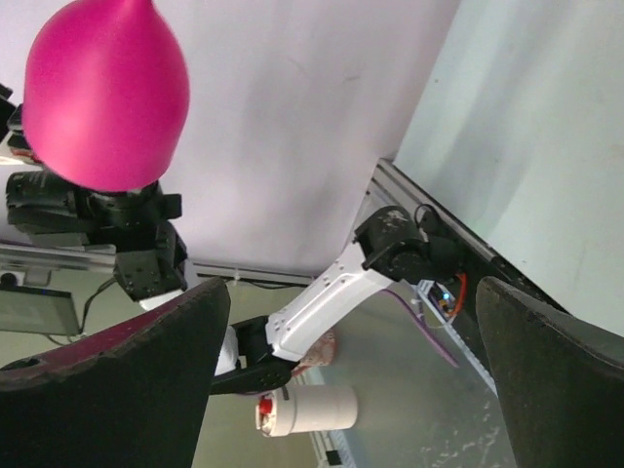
Input: What's the camera's distance to point (x=393, y=422)? Measure in inches. Number only.
Output: 25.5
Input: Give the depth of point (x=241, y=392) relative to the camera. Measure in inches. Number only.
Output: 23.2
Input: Which is nearer to us in this shot, point (x=48, y=213) or point (x=454, y=158)?
Output: point (x=48, y=213)
Input: In terms of depth, which comes first from the camera: point (x=365, y=382) or point (x=131, y=59)?
Output: point (x=131, y=59)
